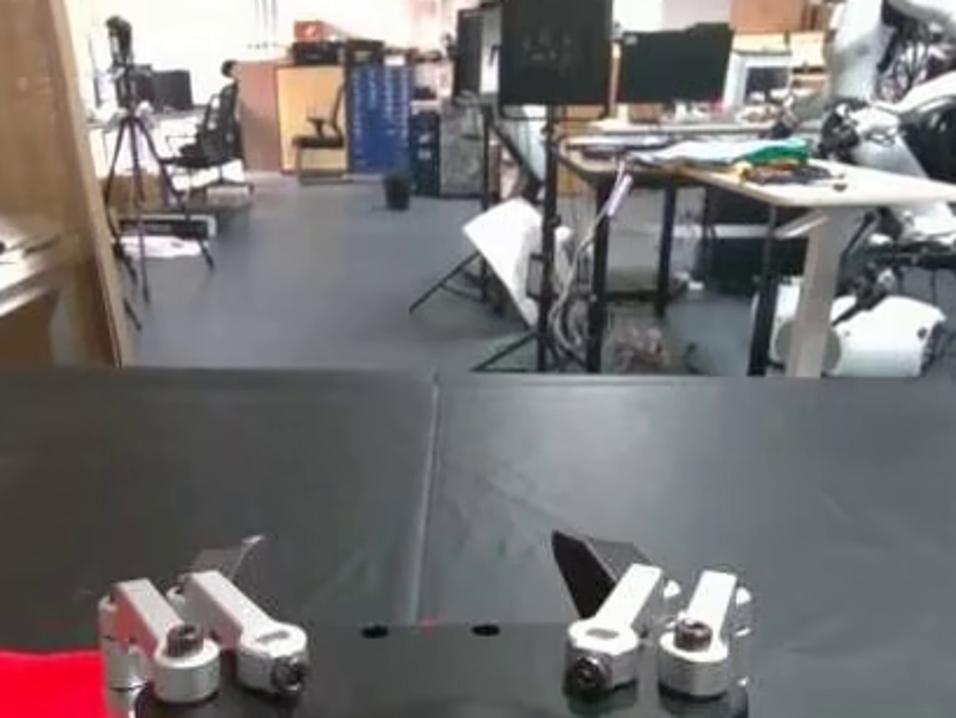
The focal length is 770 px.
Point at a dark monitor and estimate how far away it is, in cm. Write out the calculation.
Position in the image: (676, 64)
Edge pixels: (675, 31), (675, 101)
Span in the image = 101 - 31 = 70 px
Real span ≈ 31.6 cm
Depth = focal length × real span / span in the image = 770 × 31.6 / 70 = 347.6 cm
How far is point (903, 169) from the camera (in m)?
2.264
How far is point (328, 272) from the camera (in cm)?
430.7
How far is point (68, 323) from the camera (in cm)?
130.8
